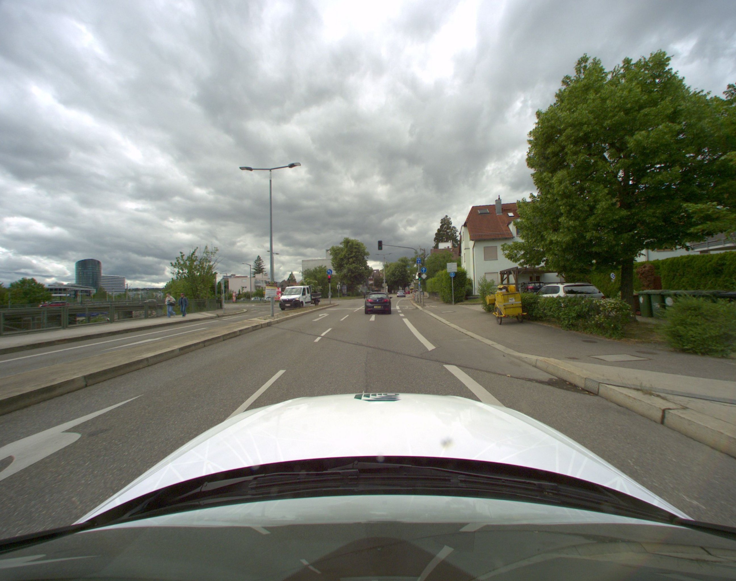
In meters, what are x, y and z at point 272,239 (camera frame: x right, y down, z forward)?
(-5.56, -2.67, 15.17)

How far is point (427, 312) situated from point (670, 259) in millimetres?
13798

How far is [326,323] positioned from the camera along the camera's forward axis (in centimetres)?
1334

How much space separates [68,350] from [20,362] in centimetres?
154

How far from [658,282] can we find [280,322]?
21916 millimetres

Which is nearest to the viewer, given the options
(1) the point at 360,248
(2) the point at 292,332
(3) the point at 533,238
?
(3) the point at 533,238

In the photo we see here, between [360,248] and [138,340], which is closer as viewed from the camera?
[138,340]

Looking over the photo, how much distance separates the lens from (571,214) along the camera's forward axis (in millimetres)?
7236

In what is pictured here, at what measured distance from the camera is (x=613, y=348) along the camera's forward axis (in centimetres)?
616

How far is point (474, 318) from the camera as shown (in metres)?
12.9

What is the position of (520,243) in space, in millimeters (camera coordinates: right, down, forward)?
(5060, -1535, 9452)

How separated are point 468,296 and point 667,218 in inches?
720

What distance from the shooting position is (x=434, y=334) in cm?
948

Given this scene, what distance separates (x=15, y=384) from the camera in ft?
13.4

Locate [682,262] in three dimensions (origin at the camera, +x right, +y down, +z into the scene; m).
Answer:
(16.55, -1.41, 14.73)

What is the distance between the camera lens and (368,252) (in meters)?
70.4

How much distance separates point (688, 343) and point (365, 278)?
68.8 metres

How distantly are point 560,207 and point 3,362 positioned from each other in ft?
49.7

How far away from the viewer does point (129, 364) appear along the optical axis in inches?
210

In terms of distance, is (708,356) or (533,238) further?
(533,238)

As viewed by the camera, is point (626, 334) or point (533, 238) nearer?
point (626, 334)

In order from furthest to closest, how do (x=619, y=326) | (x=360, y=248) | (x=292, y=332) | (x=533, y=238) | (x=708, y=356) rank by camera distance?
(x=360, y=248) → (x=292, y=332) → (x=533, y=238) → (x=619, y=326) → (x=708, y=356)

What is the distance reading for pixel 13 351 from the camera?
343 inches
